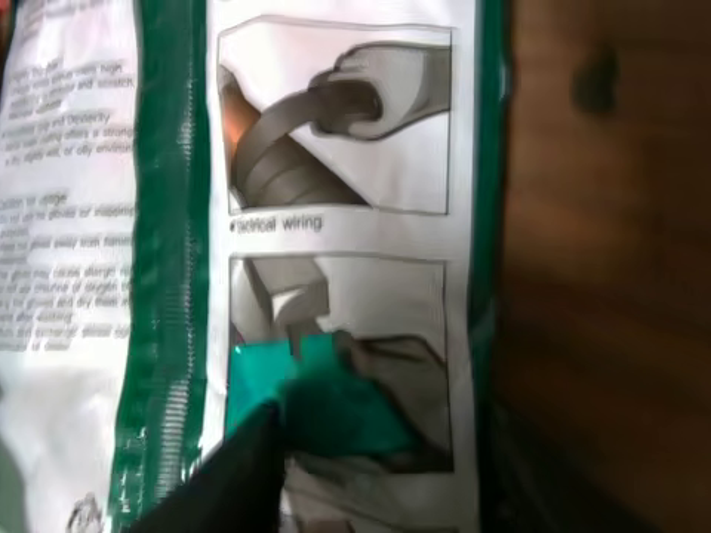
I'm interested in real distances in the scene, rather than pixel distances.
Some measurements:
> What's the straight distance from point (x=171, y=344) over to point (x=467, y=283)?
64 millimeters
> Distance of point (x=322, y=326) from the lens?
92 millimeters
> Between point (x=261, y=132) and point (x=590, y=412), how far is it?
87 millimeters
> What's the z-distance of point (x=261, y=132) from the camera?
103 millimeters
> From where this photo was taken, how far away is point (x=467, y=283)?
94 millimeters
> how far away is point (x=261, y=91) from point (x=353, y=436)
74 millimeters
